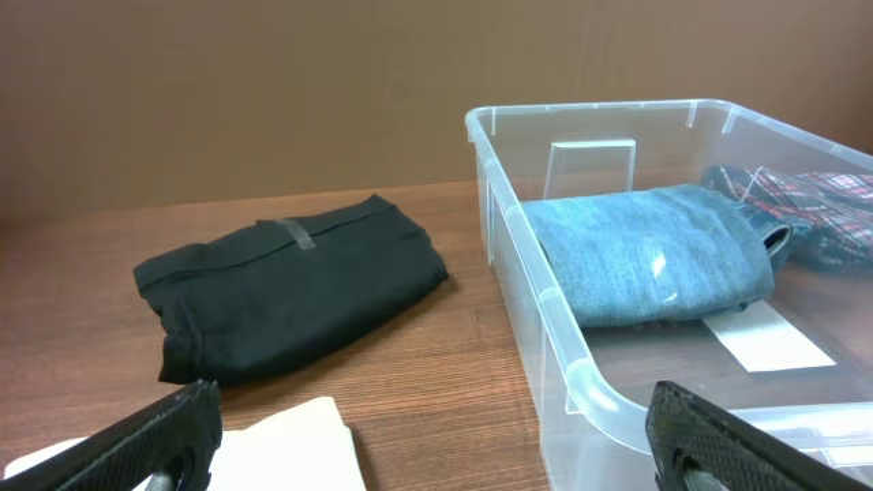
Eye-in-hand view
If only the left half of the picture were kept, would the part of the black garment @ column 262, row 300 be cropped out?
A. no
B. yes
A
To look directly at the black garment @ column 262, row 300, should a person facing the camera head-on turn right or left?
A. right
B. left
A
